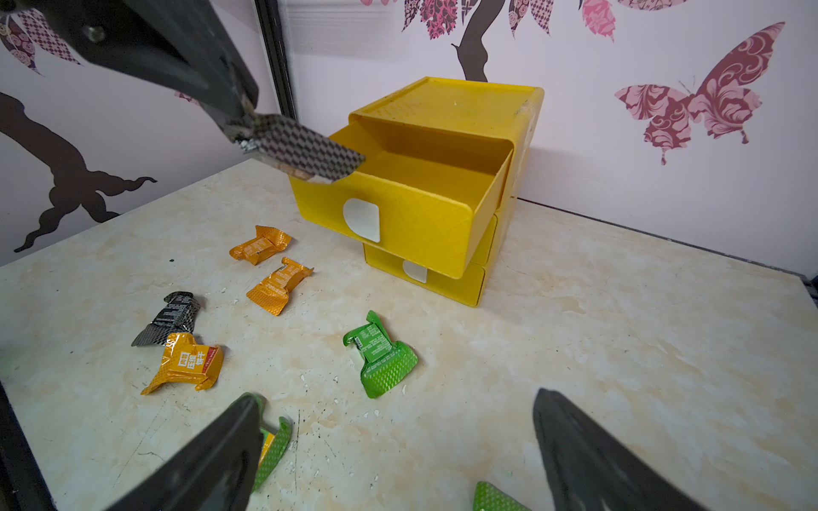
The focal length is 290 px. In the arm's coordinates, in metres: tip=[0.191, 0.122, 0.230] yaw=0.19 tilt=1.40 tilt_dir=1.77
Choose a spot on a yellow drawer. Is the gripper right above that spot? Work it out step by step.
Yellow drawer: pixel (416, 205)
Going straight down, the gripper lands: below the picture
Offset right in the picture ~ 0.011 m
Offset up in the picture ~ 0.147 m
Picture right, in the arm's axes = (cos(yaw), sin(yaw)) = (cos(0.19), sin(0.19)) = (0.982, 0.189)
Picture up, in the arm's axes = (-sin(yaw), cos(yaw)) = (-0.189, 0.982)
Move = offset right * picture right + offset up * picture up = 0.011 * (0.982, 0.189) + 0.147 * (-0.189, 0.982) = (-0.017, 0.146) m
New position = tip + move = (0.191, 0.122) + (-0.017, 0.146) = (0.174, 0.268) m
Length of the move = sqrt((-0.017)**2 + 0.146**2) = 0.147 m
Lined up (within 0.02 m)? 0.147 >= 0.02, so no
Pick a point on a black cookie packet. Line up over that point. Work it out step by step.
Black cookie packet: pixel (174, 318)
Going straight down, the gripper lands: below the picture
Offset right in the picture ~ -0.300 m
Offset up in the picture ~ 0.198 m
Picture right, in the arm's axes = (cos(yaw), sin(yaw)) = (cos(0.19), sin(0.19)) = (0.982, 0.189)
Picture up, in the arm's axes = (-sin(yaw), cos(yaw)) = (-0.189, 0.982)
Move = offset right * picture right + offset up * picture up = -0.300 * (0.982, 0.189) + 0.198 * (-0.189, 0.982) = (-0.332, 0.138) m
New position = tip + move = (0.191, 0.122) + (-0.332, 0.138) = (-0.141, 0.260) m
Length of the move = sqrt((-0.332)**2 + 0.138**2) = 0.360 m
Lined up to begin with (within 0.02 m)? 0.360 >= 0.02, so no
